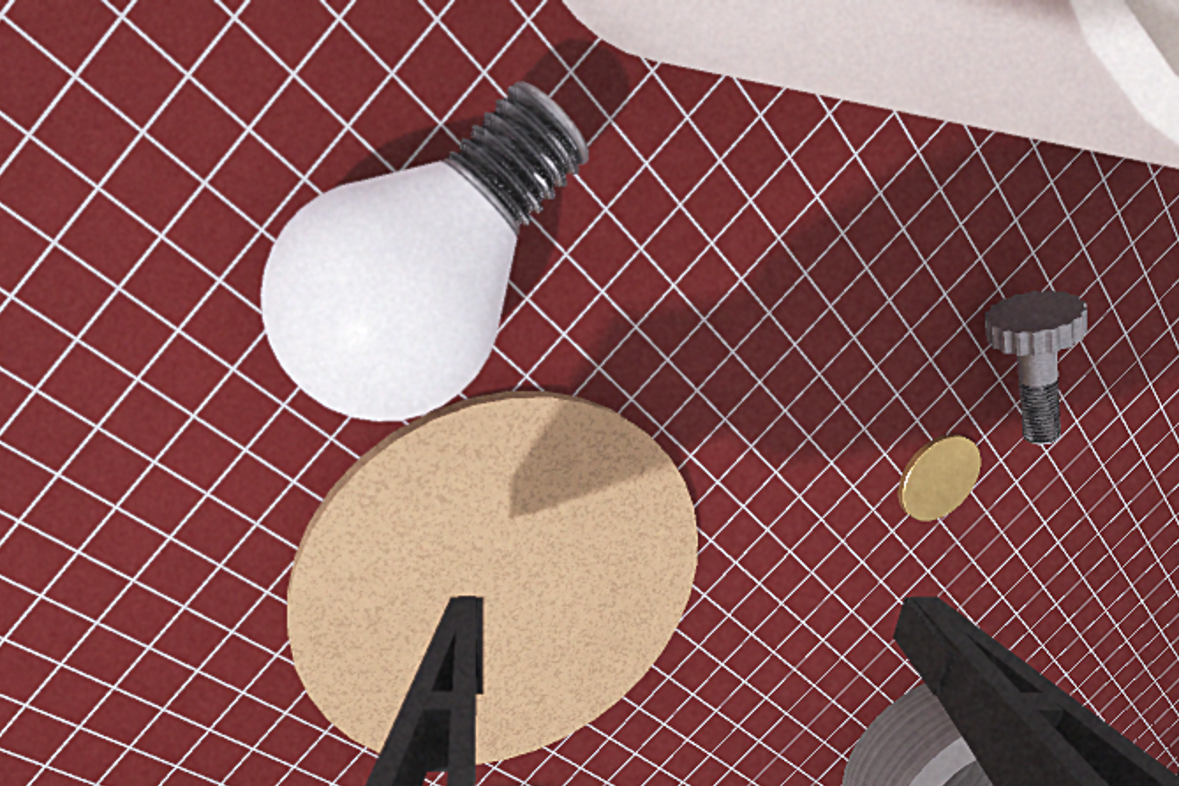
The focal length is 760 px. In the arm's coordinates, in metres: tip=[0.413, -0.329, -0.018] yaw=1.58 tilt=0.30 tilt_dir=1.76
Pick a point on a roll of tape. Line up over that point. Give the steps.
Roll of tape: pixel (912, 776)
Where the gripper would land: (595, 510)
Gap right in the picture: about 0.098 m
Gap up in the picture: about -0.096 m
Picture right, in the arm's axes = (cos(yaw), sin(yaw)) = (cos(1.58), sin(1.58)) = (-0.009, 1.000)
Picture up, in the arm's axes = (-sin(yaw), cos(yaw)) = (-1.000, -0.009)
Move = gap right * picture right + gap up * picture up = 0.098 * (-0.009, 1.000) + (-0.096) * (-1.000, -0.009) = (0.095, 0.099) m
New position = tip + move = (0.413, -0.329) + (0.095, 0.099) = (0.508, -0.230) m
Length of the move = sqrt(0.095^2 + 0.099^2) = 0.137 m
Lined up already (within 0.02 m)? 0.137 >= 0.02, so no
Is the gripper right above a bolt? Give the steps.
Bolt: pixel (1037, 346)
Where the gripper would land: (595, 510)
Gap right in the picture: about 0.101 m
Gap up in the picture: about 0.032 m
Picture right, in the arm's axes = (cos(yaw), sin(yaw)) = (cos(1.58), sin(1.58)) = (-0.009, 1.000)
Picture up, in the arm's axes = (-sin(yaw), cos(yaw)) = (-1.000, -0.009)
Move = gap right * picture right + gap up * picture up = 0.101 * (-0.009, 1.000) + 0.032 * (-1.000, -0.009) = (-0.033, 0.101) m
New position = tip + move = (0.413, -0.329) + (-0.033, 0.101) = (0.380, -0.228) m
Length of the move = sqrt((-0.033)^2 + 0.101^2) = 0.106 m
Lined up (within 0.02 m)? 0.106 >= 0.02, so no
